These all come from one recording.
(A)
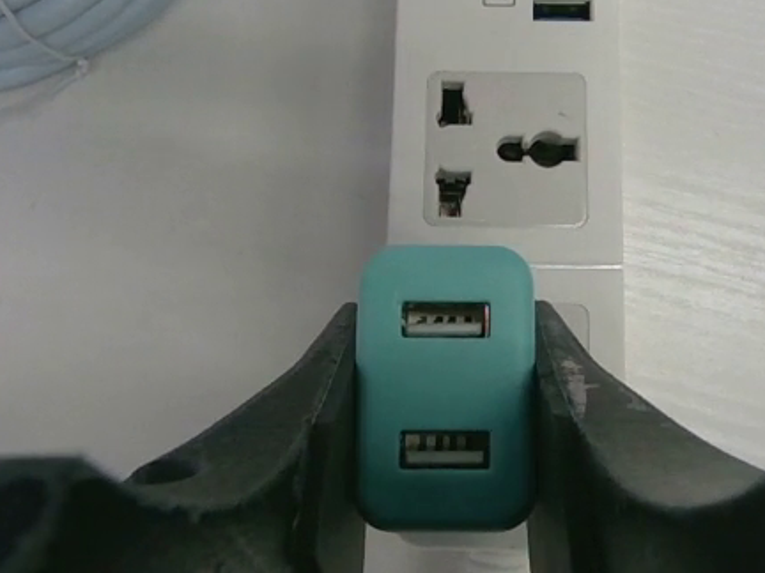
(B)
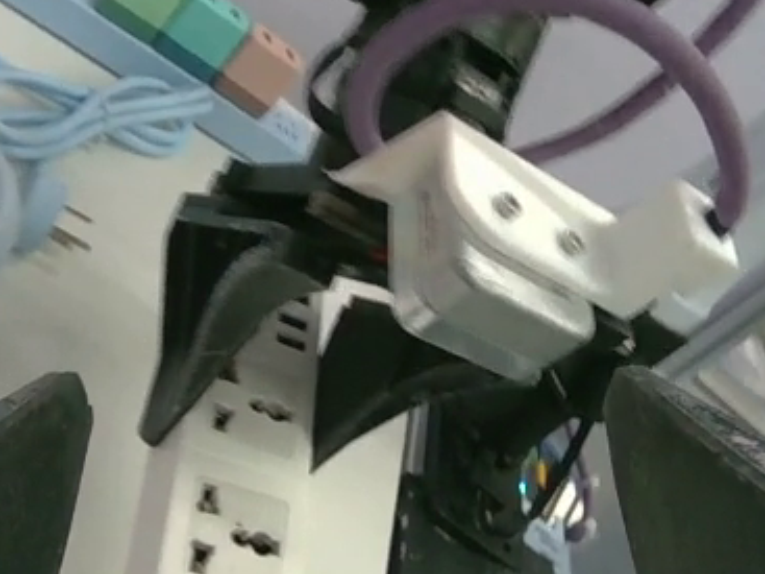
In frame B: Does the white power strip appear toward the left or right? left
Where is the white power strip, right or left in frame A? right
